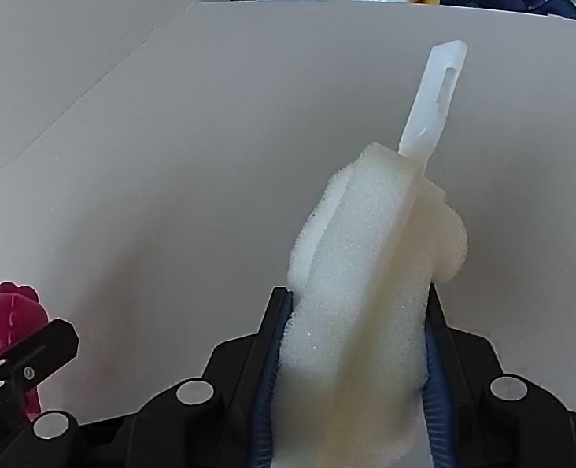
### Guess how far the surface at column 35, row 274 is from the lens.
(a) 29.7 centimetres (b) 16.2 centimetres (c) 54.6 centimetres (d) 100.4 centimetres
(a) 29.7 centimetres

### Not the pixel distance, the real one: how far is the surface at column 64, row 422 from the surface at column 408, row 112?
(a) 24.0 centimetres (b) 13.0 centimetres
(a) 24.0 centimetres

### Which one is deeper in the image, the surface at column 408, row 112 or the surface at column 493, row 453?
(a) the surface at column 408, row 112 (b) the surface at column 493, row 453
(a) the surface at column 408, row 112

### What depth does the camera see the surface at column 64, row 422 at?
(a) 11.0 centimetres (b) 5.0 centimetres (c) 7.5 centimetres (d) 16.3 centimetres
(c) 7.5 centimetres

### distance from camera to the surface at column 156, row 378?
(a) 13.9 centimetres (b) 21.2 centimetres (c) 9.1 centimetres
(b) 21.2 centimetres

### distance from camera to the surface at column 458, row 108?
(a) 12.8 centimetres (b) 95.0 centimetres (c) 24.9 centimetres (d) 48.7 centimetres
(c) 24.9 centimetres

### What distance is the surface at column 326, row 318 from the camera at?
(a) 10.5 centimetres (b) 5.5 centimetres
(a) 10.5 centimetres

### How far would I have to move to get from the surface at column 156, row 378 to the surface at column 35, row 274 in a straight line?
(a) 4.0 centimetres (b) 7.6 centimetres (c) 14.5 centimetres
(c) 14.5 centimetres

